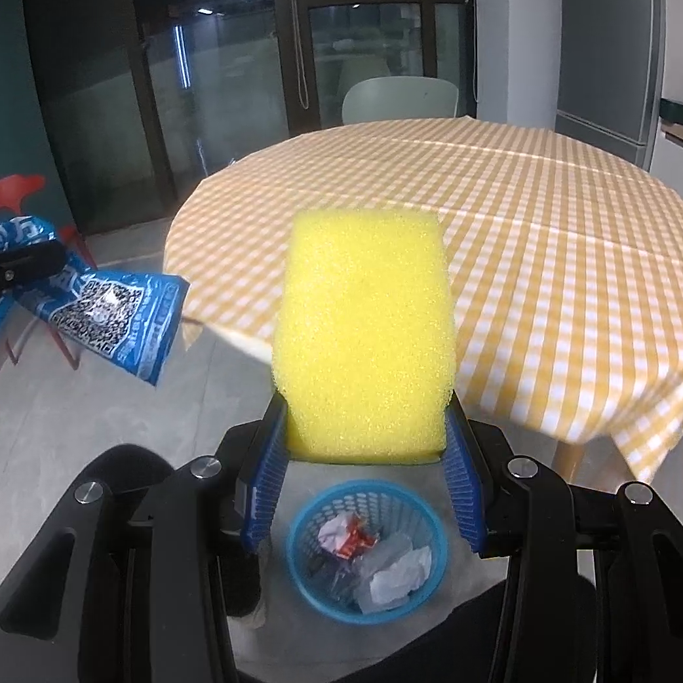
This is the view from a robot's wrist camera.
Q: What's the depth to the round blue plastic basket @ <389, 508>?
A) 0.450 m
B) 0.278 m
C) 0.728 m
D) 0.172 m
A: C) 0.728 m
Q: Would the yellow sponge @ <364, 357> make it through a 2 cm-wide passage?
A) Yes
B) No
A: B) No
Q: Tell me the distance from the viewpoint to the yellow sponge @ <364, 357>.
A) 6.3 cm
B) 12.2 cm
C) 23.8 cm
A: B) 12.2 cm
